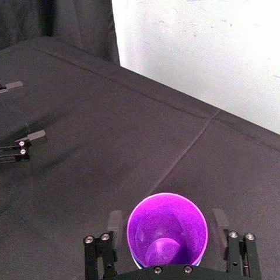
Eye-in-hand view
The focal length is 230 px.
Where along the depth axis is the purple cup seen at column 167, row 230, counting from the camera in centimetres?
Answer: about 25.2 cm
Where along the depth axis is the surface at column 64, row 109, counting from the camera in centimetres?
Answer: about 45.9 cm
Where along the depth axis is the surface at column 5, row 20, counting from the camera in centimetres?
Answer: about 61.8 cm
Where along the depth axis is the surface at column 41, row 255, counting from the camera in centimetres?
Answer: about 27.6 cm
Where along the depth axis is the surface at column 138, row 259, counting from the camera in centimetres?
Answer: about 18.8 cm
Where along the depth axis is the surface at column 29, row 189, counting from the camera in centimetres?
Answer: about 34.0 cm
